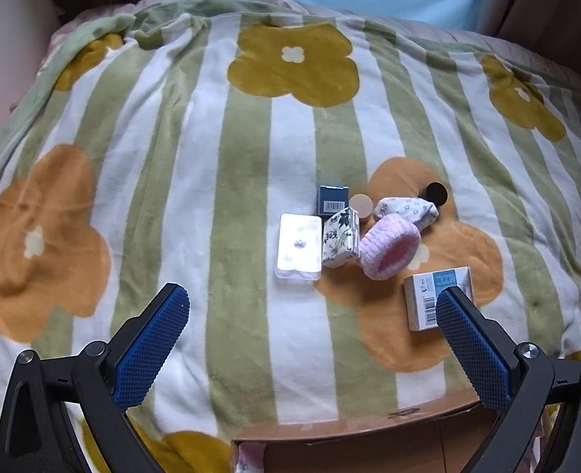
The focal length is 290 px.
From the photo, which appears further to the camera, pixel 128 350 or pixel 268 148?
pixel 268 148

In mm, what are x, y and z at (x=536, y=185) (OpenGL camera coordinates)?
(461, 84, -407)

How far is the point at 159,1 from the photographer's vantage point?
52.7 cm

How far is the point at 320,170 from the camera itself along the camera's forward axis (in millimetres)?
414

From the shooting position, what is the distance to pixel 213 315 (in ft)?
1.12

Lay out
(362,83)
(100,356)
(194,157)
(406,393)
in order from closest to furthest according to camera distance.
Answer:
(100,356), (406,393), (194,157), (362,83)

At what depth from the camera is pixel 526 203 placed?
15.47 inches

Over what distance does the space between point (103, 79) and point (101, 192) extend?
20.8 cm

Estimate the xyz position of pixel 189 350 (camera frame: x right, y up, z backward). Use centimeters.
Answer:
(-12.3, -13.9, -32.6)

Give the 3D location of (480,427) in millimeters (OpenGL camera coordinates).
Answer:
(243, -267, -271)

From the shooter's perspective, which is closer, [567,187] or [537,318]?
[537,318]

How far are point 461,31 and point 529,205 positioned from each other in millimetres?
625

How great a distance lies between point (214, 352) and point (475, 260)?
0.37 metres

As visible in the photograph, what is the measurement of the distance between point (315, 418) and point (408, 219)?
27.1cm

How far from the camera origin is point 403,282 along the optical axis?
1.163 feet

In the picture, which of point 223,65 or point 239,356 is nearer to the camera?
point 239,356

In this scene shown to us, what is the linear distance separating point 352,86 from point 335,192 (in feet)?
0.78

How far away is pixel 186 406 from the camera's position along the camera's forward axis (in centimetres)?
29.6

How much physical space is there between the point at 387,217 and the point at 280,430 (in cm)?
27.0

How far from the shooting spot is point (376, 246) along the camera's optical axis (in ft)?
1.04

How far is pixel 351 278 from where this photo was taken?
361 mm

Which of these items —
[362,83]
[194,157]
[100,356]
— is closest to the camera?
[100,356]

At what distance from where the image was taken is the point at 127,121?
38.4cm
